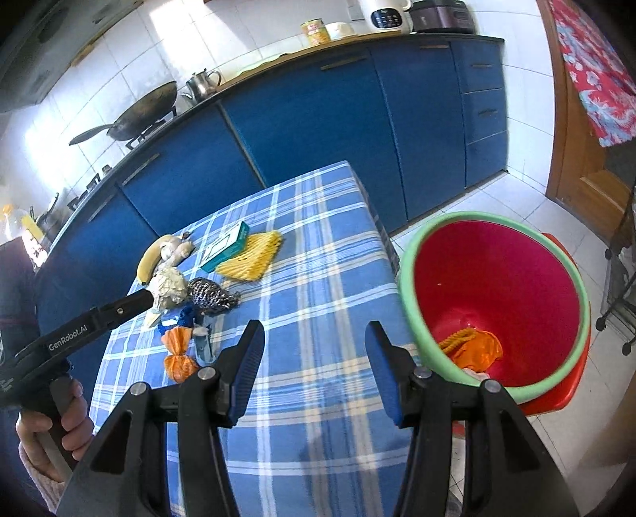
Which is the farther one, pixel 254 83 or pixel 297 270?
pixel 254 83

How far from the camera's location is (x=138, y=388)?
2.43 inches

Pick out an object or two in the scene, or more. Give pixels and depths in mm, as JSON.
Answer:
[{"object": "orange wrapper", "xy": [477, 350], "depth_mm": 346}, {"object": "red bin", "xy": [497, 302], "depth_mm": 334}]

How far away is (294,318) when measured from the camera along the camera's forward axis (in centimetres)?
25.0

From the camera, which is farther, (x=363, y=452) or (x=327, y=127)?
(x=327, y=127)

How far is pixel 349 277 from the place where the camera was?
26.1cm

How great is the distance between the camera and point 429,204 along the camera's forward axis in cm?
97.9

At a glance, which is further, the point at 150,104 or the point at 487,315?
the point at 150,104

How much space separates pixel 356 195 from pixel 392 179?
0.566 metres

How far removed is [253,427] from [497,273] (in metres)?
0.389

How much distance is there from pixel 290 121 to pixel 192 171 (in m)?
0.311

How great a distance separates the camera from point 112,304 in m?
0.141

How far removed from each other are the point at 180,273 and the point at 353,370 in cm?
24.8

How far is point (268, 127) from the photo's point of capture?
1.953 ft

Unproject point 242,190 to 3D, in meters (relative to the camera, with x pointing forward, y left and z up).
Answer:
(0.687, 0.222, 0.218)

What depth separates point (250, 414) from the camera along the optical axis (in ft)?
0.627

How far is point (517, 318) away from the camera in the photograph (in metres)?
0.294

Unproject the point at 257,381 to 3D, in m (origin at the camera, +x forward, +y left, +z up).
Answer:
(0.213, 0.057, -0.115)
